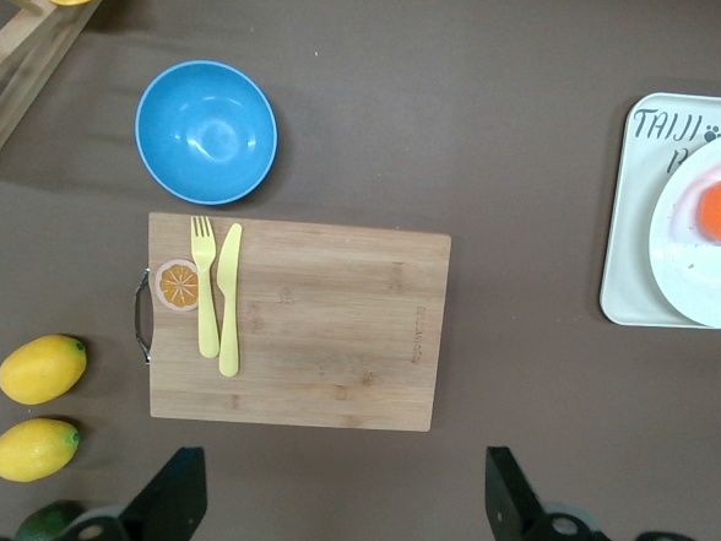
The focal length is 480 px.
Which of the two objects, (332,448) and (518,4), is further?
(332,448)

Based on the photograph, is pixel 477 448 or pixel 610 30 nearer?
pixel 610 30

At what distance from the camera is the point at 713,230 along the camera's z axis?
20.60 inches

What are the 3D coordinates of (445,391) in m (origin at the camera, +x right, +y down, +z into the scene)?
(0.104, 0.148, 0.574)

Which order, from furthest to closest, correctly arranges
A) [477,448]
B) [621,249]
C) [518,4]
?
[477,448] → [621,249] → [518,4]

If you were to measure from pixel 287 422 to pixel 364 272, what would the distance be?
0.202 metres

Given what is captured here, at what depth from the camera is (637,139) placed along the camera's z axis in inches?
20.74

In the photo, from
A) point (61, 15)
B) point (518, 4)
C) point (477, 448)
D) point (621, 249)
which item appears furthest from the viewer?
point (477, 448)

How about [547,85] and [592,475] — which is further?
[592,475]

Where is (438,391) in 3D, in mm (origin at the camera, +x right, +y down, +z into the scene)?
(95, 148, 573)

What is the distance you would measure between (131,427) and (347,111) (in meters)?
0.446

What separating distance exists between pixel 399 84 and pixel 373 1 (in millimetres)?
86

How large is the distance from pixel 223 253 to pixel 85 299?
171 mm

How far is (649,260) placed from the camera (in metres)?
0.551

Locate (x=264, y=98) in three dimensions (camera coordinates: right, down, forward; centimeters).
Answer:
(-9.3, -16.6, 46.6)

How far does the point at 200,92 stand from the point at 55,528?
0.505m

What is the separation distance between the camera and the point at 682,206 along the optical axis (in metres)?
0.541

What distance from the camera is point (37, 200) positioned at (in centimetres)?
52.3

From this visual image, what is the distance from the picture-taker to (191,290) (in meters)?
0.528

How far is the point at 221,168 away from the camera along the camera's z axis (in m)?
0.510

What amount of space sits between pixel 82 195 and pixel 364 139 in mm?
312

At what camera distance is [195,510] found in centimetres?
14.4

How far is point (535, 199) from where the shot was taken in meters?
0.538
